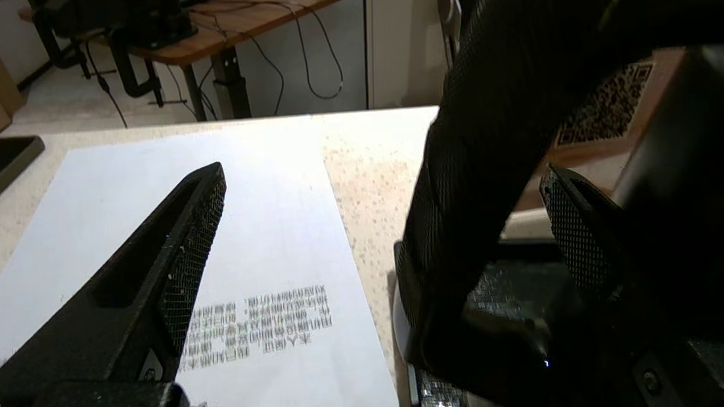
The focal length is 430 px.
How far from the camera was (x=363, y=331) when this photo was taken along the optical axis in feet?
0.723

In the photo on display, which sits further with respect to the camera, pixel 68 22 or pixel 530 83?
pixel 68 22

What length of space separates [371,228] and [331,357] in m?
0.097

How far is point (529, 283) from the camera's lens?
0.776 ft

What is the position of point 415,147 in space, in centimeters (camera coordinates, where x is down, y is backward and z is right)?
(-4.6, -35.5, 4.4)

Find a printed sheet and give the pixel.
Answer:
[223, 220]

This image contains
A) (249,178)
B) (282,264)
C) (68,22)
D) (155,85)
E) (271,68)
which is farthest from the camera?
(271,68)

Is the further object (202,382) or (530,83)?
(202,382)

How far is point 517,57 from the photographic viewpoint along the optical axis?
7.0 centimetres

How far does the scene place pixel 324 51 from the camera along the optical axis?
5.156 feet

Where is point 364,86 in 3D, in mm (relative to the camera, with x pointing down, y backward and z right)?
(-465, -1698, 8)

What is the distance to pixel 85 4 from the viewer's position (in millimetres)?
625

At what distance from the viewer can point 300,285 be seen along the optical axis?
9.59 inches

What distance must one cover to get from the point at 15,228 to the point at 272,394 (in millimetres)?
222

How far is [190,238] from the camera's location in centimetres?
9.7

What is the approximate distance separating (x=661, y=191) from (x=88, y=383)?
11.7 cm

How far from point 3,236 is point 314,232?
0.668 ft

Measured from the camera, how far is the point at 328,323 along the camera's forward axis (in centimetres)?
22.4
